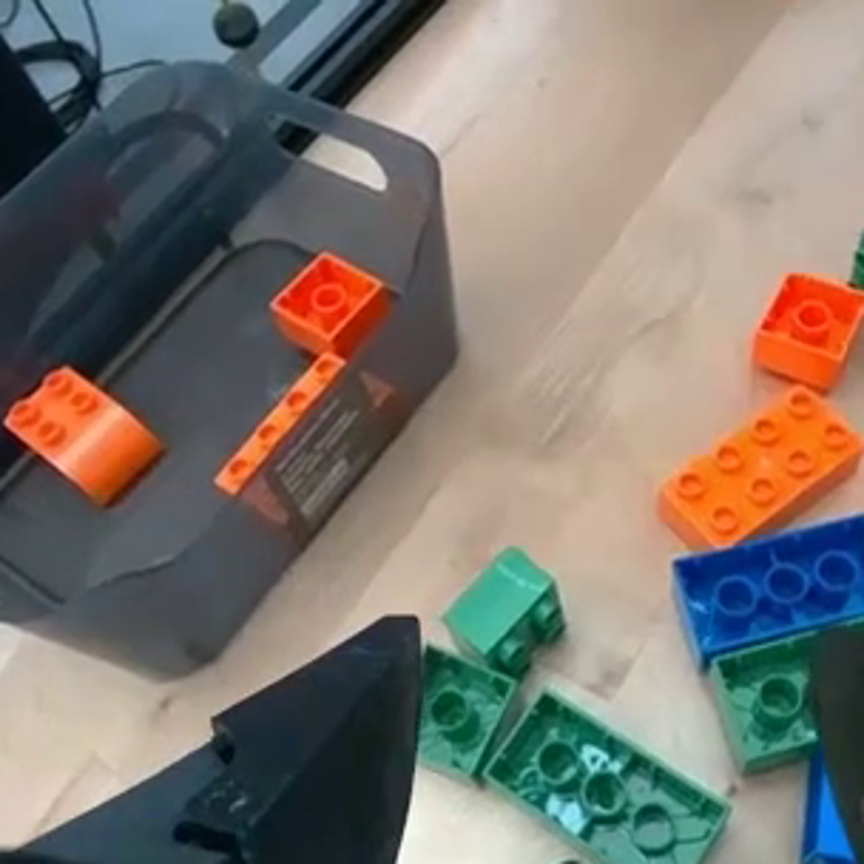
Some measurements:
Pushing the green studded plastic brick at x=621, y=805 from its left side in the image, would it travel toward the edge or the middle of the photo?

The edge

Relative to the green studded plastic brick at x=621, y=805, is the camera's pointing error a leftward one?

Yes

